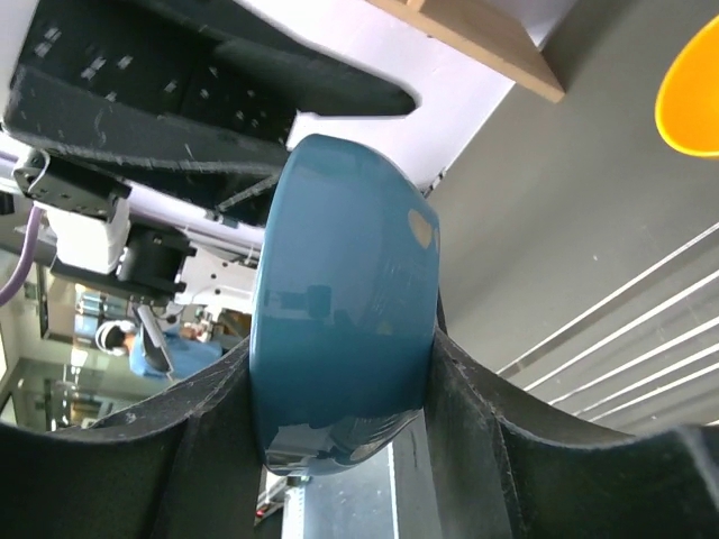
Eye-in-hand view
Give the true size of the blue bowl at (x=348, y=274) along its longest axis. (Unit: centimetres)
9 cm
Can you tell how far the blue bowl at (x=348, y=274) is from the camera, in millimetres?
110 mm
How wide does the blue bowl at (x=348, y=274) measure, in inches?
2 in
